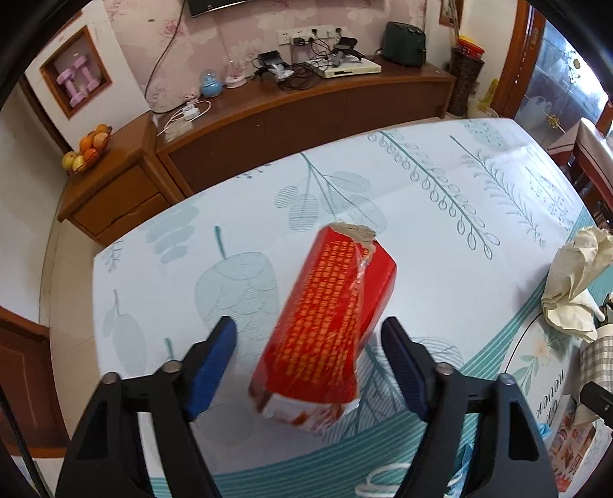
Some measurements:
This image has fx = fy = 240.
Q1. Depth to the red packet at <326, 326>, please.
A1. About 0.093 metres

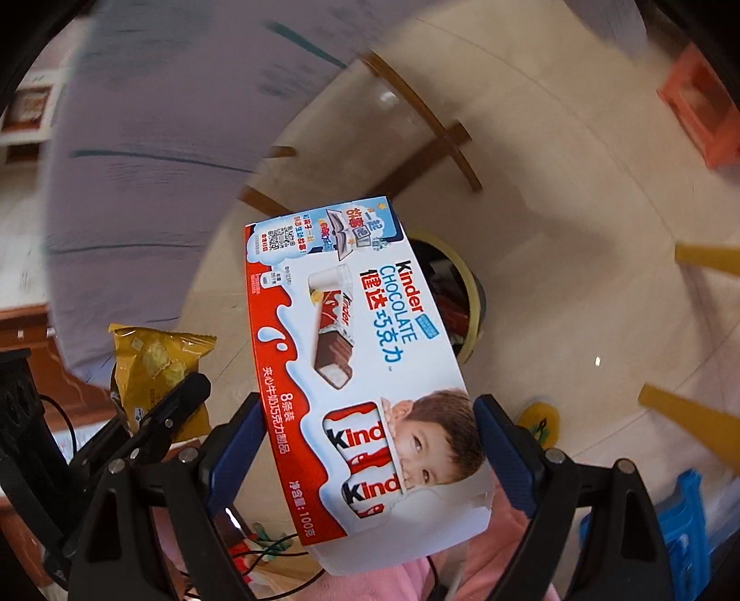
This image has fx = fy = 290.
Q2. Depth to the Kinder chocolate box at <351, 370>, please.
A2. About 0.109 metres

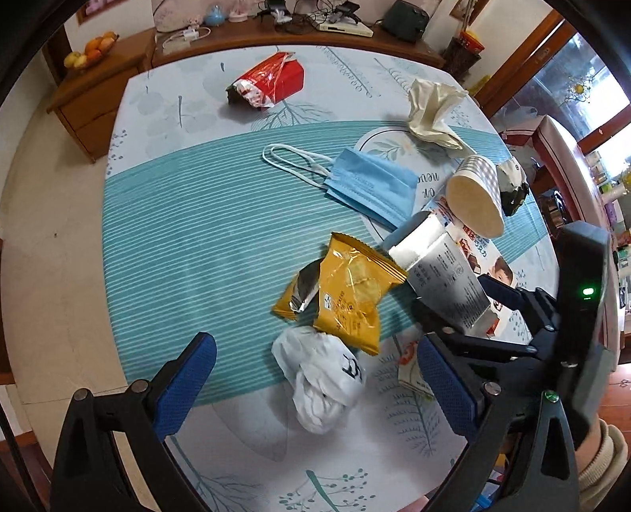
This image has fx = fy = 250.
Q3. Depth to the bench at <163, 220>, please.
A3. About 0.175 metres

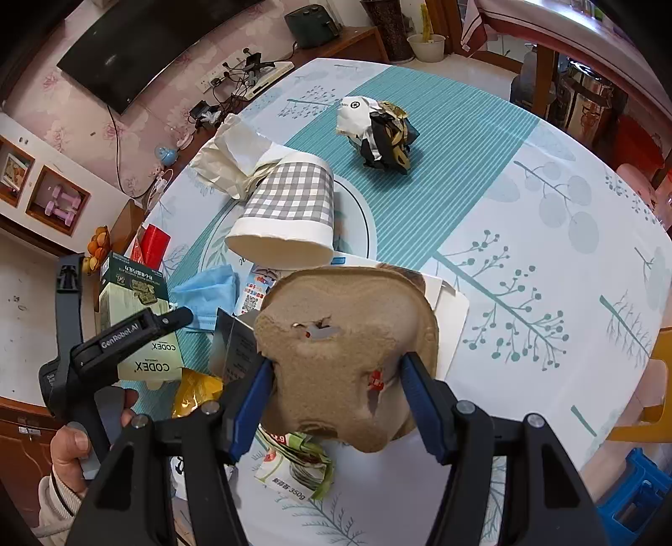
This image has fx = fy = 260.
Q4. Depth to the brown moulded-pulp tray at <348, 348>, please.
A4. About 0.096 metres

